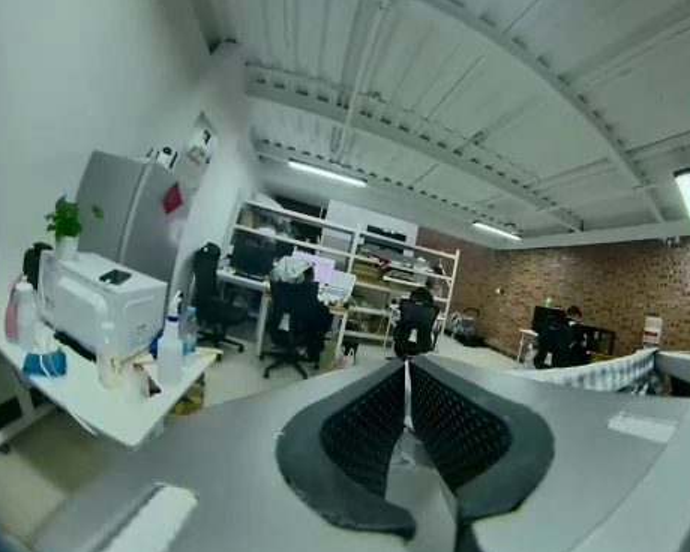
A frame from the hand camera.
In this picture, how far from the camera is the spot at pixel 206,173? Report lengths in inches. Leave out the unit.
76.2
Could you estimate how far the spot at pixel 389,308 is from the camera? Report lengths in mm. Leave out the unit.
3715
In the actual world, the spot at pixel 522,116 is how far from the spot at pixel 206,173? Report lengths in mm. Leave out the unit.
2958
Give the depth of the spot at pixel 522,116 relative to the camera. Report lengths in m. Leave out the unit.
1.246
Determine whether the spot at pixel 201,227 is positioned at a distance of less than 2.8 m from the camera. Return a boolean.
True
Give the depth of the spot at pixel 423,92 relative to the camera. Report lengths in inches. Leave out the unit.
57.7
